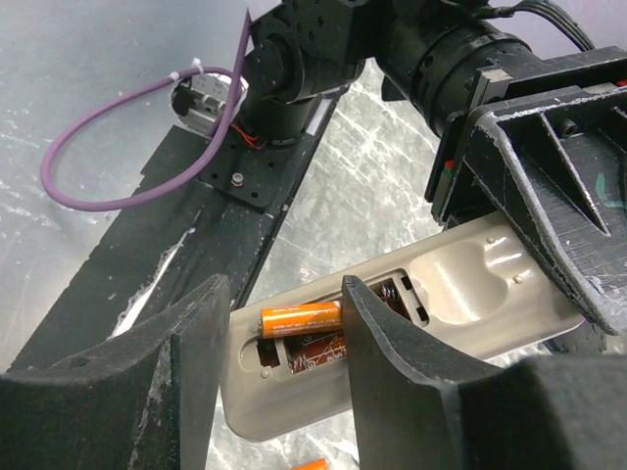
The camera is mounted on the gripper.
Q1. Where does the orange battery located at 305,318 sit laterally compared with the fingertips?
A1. 0.008 m to the right

